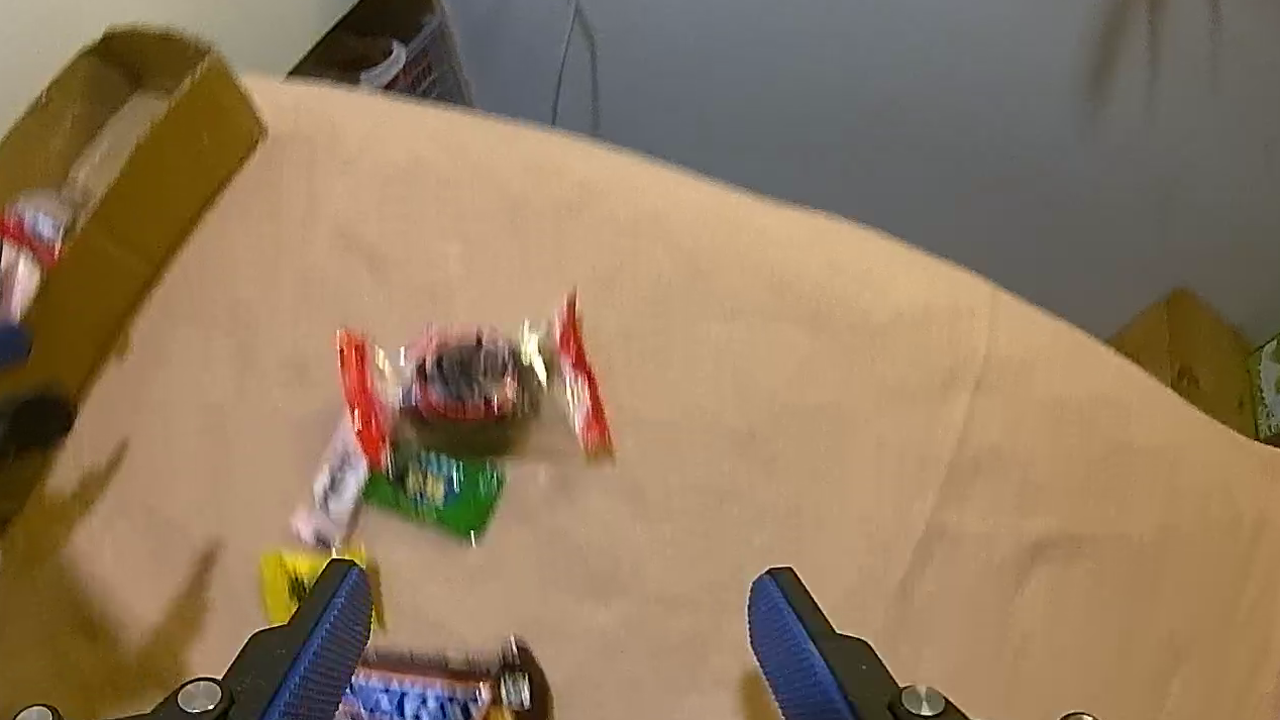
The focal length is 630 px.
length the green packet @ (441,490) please close to 36 mm
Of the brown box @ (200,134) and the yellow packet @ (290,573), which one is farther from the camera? The more distant is the brown box.
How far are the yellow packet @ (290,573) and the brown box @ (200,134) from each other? It's about 205 mm.
